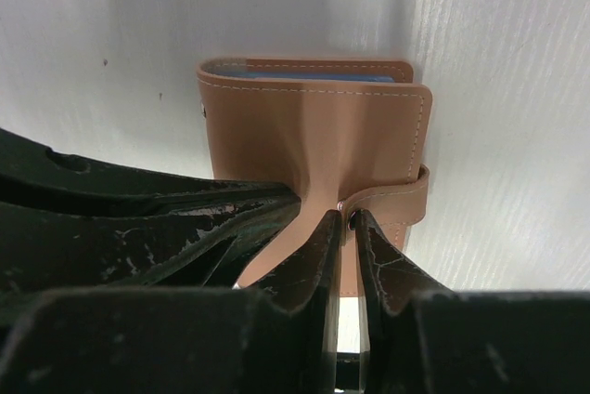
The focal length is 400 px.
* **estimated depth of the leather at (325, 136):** 14 cm.
